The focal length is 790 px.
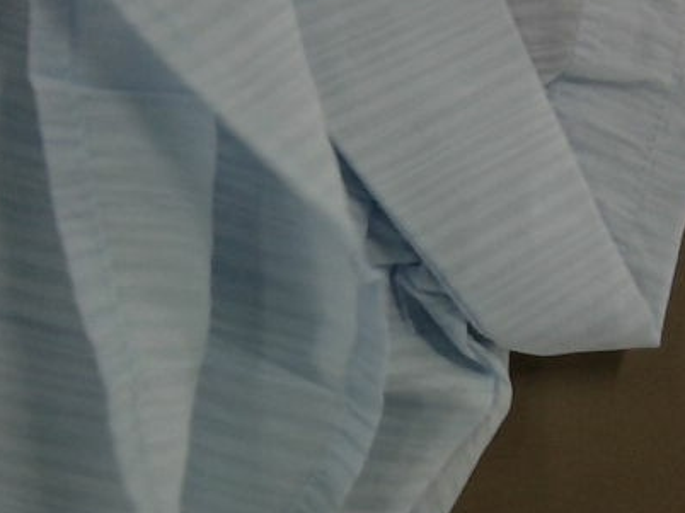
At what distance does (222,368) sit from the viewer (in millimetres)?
174

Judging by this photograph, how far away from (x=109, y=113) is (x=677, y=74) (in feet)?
0.46

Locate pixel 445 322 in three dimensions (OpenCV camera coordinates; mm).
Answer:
(24, 15, 181)

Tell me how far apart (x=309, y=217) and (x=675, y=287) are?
97 millimetres

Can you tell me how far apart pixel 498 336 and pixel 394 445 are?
0.113 feet

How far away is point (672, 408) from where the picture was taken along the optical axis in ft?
0.64

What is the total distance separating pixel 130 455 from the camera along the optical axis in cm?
16.9

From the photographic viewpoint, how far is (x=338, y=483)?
0.17 meters

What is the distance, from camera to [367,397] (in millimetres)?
176

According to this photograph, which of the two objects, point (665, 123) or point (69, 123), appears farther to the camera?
point (665, 123)

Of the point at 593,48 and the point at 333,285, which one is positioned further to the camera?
the point at 593,48

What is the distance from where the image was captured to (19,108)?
17.4 centimetres

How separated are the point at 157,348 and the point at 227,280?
0.02 m

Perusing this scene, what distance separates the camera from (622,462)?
7.56 inches

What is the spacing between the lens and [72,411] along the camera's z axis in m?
0.17

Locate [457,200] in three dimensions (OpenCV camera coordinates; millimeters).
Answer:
(27, -13, 183)

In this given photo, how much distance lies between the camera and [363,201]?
0.18m

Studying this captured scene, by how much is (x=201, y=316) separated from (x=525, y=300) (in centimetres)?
7.4

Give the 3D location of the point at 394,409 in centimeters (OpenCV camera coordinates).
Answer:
(1.2, 3.5, 17.8)

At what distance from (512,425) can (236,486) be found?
0.220 ft
